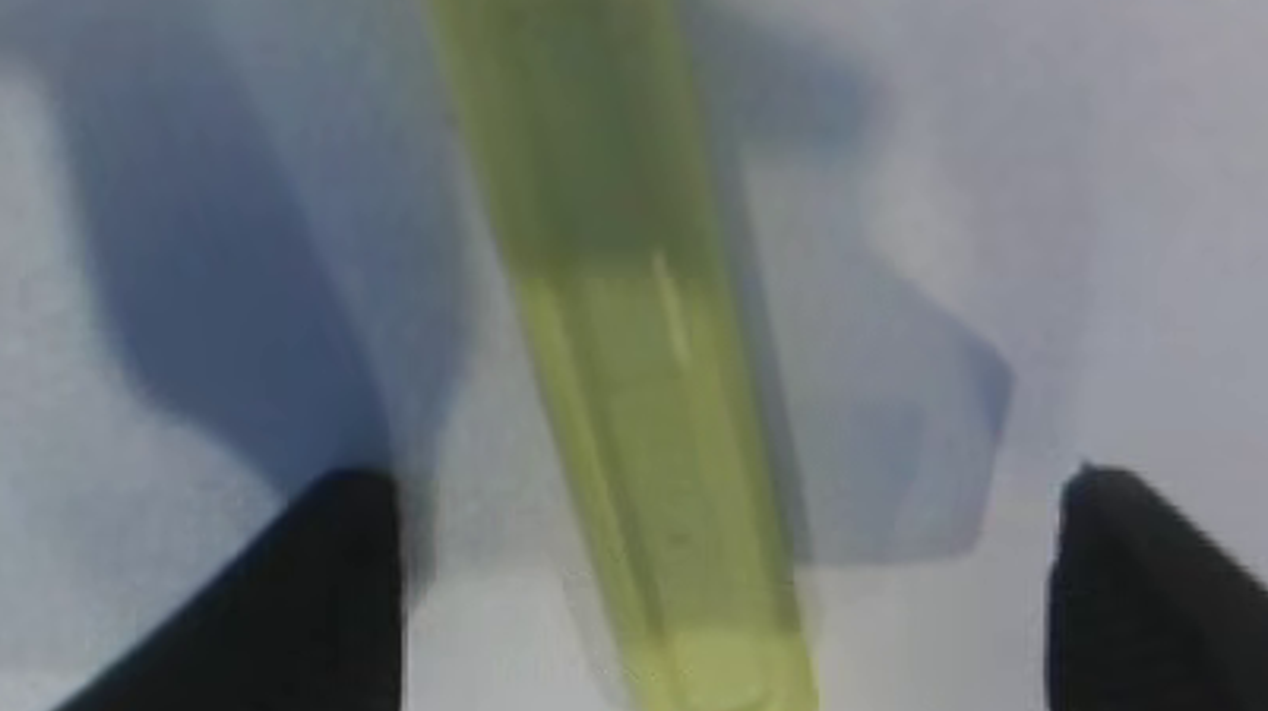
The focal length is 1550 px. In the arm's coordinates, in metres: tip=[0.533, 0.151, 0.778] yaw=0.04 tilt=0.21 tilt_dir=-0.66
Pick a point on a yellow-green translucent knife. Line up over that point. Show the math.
Yellow-green translucent knife: pixel (602, 194)
Where the gripper would land: (723, 588)
Error right in the picture: about -0.009 m
Error up in the picture: about 0.035 m
Picture right, in the arm's axes = (cos(yaw), sin(yaw)) = (cos(0.04), sin(0.04)) = (0.999, 0.040)
Picture up, in the arm's axes = (-sin(yaw), cos(yaw)) = (-0.040, 0.999)
Move = error right * picture right + error up * picture up = -0.009 * (0.999, 0.040) + 0.035 * (-0.040, 0.999) = (-0.010, 0.035) m
New position = tip + move = (0.533, 0.151) + (-0.010, 0.035) = (0.523, 0.186) m
Distance to move = sqrt((-0.010)^2 + 0.035^2) = 0.036 m
Lined up to begin with (within 0.02 m)? 0.036 >= 0.02, so no
